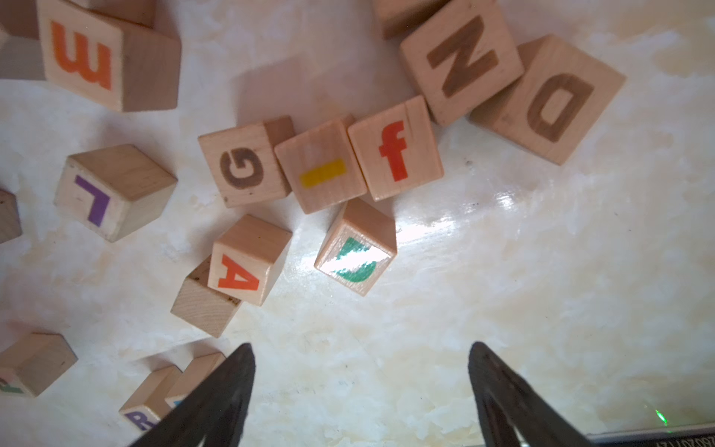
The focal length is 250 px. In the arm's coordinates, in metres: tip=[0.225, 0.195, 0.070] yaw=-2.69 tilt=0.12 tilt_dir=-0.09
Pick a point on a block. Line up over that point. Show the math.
Block: pixel (248, 267)
Spot straight below the gripper: (370, 266)
Error right in the image ≈ -0.058 m
Error up in the image ≈ 0.016 m
Image right, in the arm's axes = (cos(yaw), sin(yaw)) = (cos(-2.69), sin(-2.69)) = (-0.900, -0.436)
Image up, in the arm's axes = (-sin(yaw), cos(yaw)) = (0.436, -0.900)
Move = error right × image right + error up × image up = -0.058 × (-0.900, -0.436) + 0.016 × (0.436, -0.900) = (0.059, 0.011) m
New position = tip + move = (0.225, 0.195) + (0.059, 0.011) = (0.284, 0.206) m
Distance to move = √(0.059² + 0.011²) = 0.060 m
Lined up already (within 0.02 m)? 0.060 ≥ 0.02, so no
